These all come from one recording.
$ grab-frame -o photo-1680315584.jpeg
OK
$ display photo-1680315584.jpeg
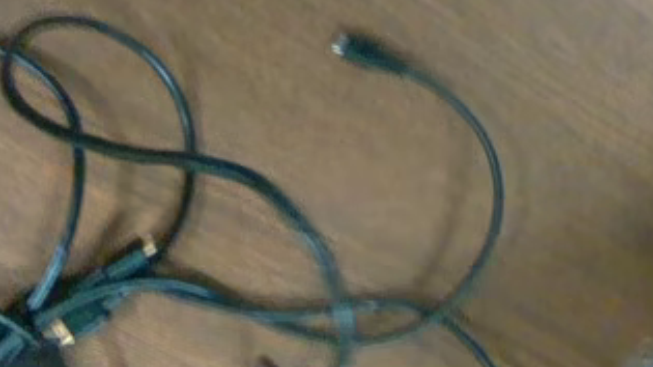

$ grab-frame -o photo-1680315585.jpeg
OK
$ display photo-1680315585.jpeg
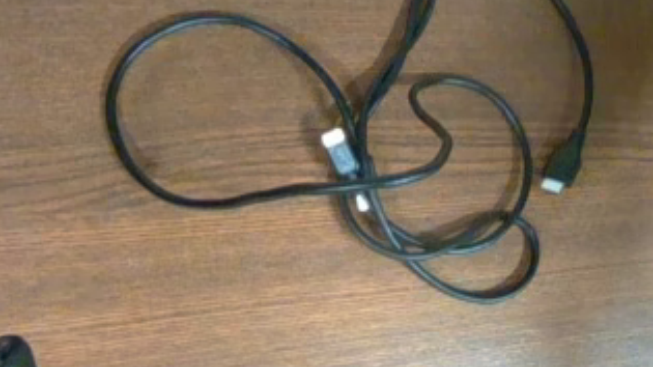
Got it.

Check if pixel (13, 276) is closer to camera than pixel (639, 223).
Yes
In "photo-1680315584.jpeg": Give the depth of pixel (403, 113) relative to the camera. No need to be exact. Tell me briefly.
Roughly 40 centimeters.
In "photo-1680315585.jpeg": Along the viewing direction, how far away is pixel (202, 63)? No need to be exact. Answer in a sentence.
It's roughly 41 centimeters from the lens.
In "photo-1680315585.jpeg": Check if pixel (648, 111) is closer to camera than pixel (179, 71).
No
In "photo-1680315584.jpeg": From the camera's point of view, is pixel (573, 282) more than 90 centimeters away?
No
